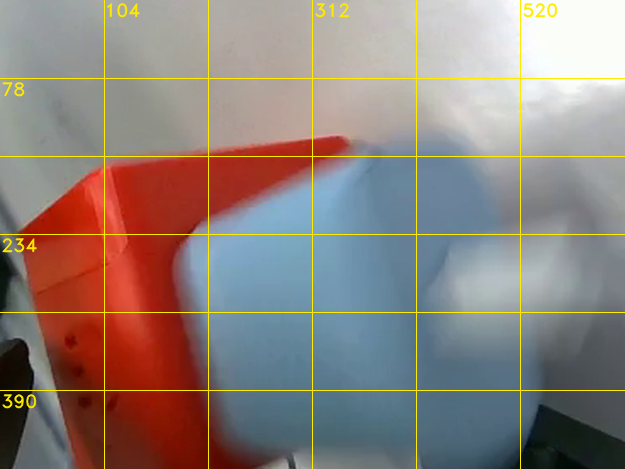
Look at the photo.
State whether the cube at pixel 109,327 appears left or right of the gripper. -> left
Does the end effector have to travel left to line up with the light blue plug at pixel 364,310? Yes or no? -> No
